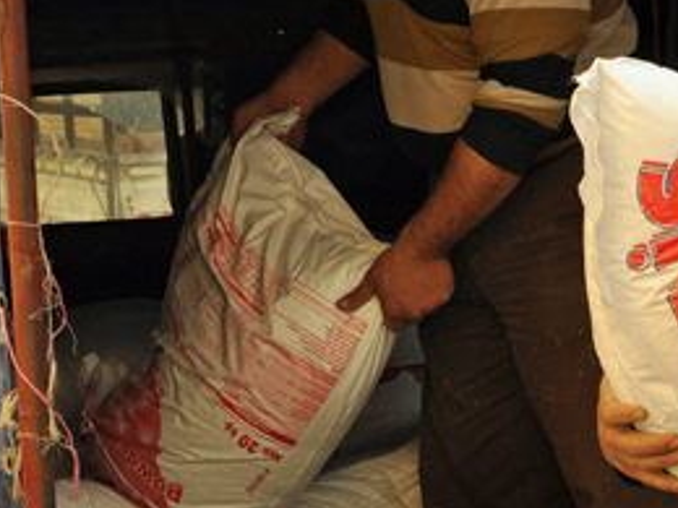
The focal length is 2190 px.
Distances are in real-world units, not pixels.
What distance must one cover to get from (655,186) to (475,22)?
1212mm

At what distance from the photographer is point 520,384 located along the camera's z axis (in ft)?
13.0

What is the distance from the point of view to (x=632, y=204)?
2558mm

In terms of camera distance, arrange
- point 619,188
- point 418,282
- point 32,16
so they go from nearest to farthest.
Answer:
point 619,188 < point 418,282 < point 32,16

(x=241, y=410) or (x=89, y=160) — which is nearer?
(x=241, y=410)

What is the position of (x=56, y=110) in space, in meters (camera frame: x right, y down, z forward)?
(-0.70, -0.35, 5.47)

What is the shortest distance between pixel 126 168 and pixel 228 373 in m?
1.79

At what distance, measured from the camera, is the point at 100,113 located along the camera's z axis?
17.9ft

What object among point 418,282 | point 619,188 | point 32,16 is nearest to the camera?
point 619,188

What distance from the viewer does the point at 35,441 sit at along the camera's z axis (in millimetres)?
2673

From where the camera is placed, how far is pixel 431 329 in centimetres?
403

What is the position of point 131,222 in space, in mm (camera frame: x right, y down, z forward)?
(-518, -77, 5531)

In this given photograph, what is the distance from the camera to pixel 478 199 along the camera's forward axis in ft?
12.0

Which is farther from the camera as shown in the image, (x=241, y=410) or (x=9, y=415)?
(x=241, y=410)

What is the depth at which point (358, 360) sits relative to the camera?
12.2 ft

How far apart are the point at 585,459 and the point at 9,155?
143cm

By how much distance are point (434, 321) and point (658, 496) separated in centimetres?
61

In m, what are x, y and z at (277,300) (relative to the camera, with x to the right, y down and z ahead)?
(-0.11, 0.08, 3.80)

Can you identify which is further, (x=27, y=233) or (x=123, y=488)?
(x=123, y=488)

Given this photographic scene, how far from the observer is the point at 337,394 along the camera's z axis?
12.2 ft

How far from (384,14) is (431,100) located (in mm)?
195

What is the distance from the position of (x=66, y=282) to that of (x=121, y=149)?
359 mm

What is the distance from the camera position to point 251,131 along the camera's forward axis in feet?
13.4
